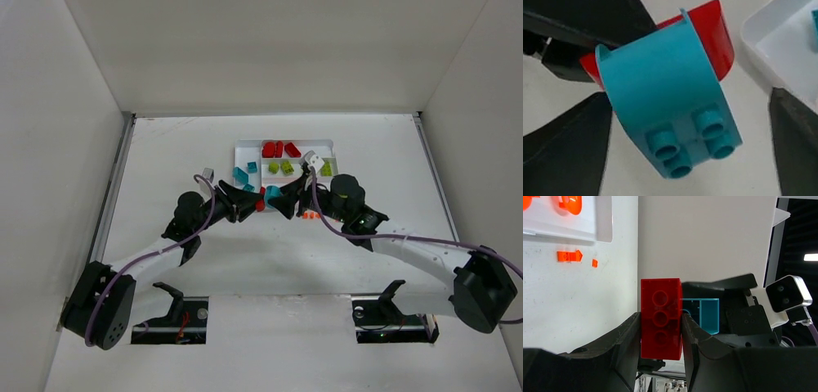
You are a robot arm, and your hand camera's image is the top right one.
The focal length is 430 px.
What distance is the red brick at pixel 719,37 from the camera at, in mm? Answer: 175 millimeters from the camera.
Edge to edge, how wide is the teal curved brick at pixel 671,91, in mm? Answer: About 31 millimeters, judging by the image.
What's the range from the camera to the teal curved brick at pixel 671,91, in mm? Answer: I'd say 125 millimeters.
